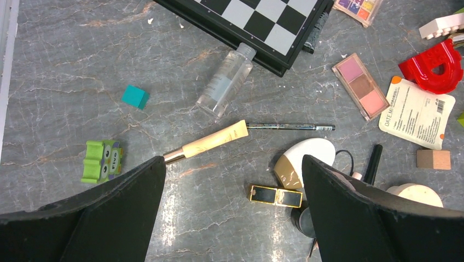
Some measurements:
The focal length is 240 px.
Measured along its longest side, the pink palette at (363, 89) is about 105mm.
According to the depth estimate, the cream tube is 343mm from the camera.
